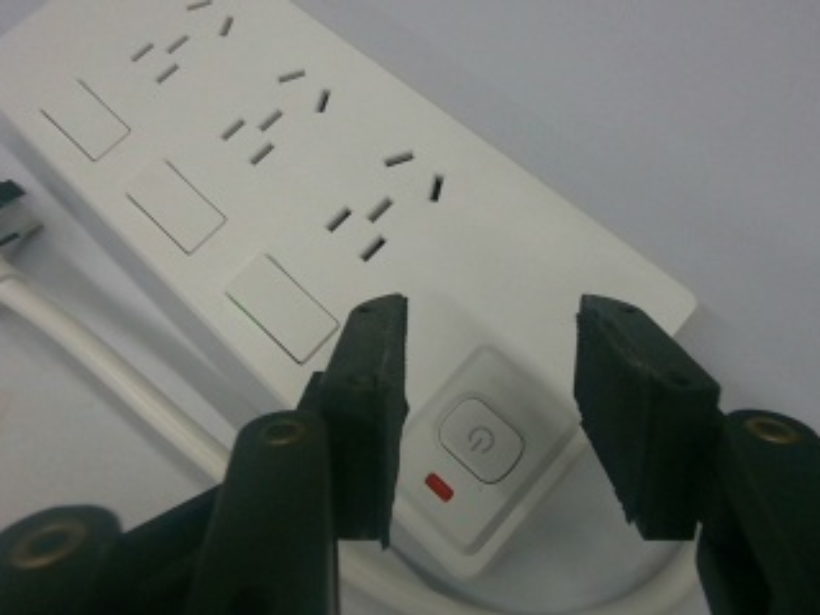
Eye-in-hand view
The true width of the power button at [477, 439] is 18 mm.
